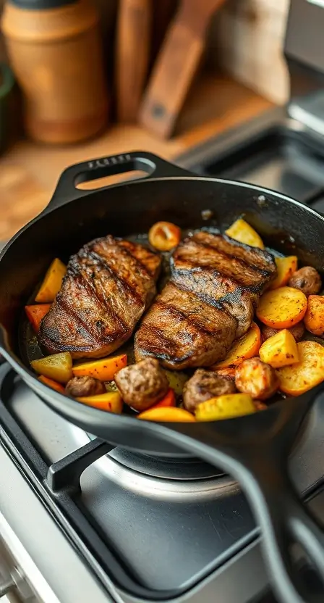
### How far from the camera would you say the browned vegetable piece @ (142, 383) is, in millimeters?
about 736 mm

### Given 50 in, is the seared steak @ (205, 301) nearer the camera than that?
yes

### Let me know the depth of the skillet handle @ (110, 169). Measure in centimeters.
about 89.6 cm

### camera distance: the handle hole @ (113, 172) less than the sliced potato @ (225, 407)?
no

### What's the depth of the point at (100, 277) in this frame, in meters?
about 0.857 m

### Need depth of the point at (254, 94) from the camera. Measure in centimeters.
about 121.5 cm

